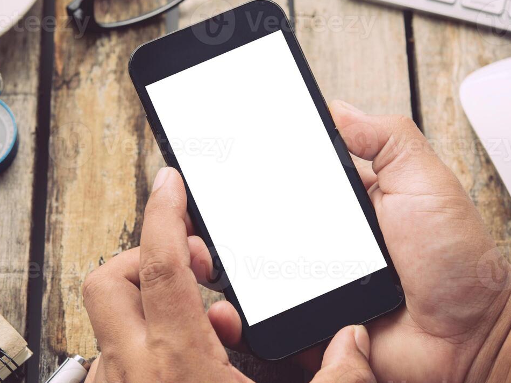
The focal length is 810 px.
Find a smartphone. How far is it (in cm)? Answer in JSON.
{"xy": [268, 179], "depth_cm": 34.5}
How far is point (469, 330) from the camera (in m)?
0.341
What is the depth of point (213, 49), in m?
0.349
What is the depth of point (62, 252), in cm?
37.1
